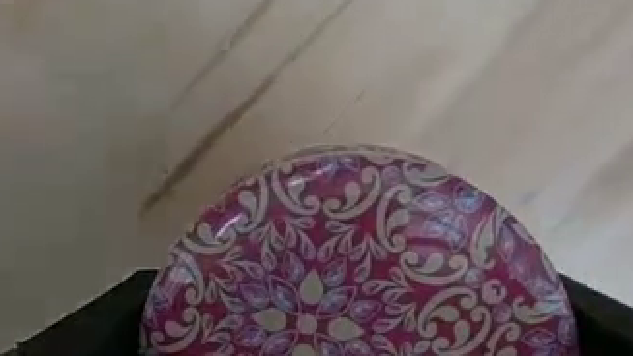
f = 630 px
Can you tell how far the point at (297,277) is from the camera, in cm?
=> 8.0
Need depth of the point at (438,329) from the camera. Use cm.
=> 8.0
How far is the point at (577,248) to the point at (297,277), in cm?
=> 10.4
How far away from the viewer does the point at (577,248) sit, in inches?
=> 6.3
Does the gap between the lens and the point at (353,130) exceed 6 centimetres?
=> Yes
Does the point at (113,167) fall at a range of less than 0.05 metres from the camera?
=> No
